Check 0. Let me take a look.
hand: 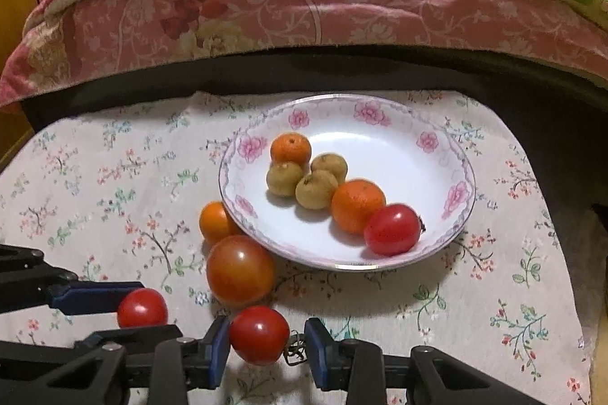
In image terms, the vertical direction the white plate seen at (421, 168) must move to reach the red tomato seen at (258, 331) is down.
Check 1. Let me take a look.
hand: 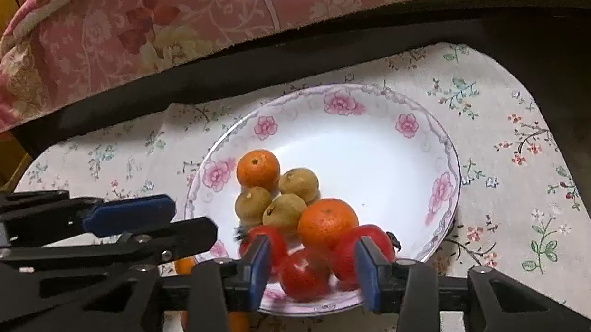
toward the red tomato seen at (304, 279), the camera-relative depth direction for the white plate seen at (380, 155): closer
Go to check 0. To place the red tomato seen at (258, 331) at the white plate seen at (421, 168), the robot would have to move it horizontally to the right in the image.
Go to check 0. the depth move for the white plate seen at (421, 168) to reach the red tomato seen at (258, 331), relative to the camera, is closer
